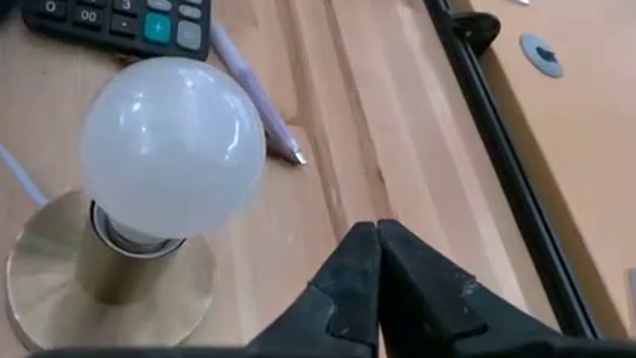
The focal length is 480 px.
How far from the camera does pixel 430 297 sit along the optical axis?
0.069 m

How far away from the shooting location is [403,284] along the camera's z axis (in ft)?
0.257

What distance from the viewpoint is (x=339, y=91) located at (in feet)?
1.364

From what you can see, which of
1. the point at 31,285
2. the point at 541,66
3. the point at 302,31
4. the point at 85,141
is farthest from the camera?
the point at 541,66

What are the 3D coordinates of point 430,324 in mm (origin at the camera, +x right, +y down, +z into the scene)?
(15, 20, 66)

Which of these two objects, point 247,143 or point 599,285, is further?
point 599,285

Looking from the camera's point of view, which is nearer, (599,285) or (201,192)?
(201,192)

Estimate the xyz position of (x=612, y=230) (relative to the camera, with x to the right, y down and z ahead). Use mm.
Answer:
(308, 54, 495)

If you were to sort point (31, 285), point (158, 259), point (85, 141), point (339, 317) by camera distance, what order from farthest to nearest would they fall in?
point (31, 285) → point (158, 259) → point (85, 141) → point (339, 317)

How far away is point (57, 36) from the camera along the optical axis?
30.9cm

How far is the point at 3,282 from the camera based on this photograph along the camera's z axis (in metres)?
0.234

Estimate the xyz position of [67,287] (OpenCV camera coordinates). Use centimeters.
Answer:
(-12.2, 5.3, 23.9)

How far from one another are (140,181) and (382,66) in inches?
14.04

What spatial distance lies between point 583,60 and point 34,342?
2.467 ft

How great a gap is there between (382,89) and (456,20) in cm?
15.8

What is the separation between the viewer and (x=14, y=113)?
277mm

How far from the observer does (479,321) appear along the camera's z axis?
6.2 cm

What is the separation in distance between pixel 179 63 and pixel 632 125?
0.704 meters

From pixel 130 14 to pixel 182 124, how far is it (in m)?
0.224

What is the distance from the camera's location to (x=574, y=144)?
55.1 cm

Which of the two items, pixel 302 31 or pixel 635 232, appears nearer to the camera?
pixel 302 31

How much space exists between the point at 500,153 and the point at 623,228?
17.6 cm

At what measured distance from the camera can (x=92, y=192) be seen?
0.151 m
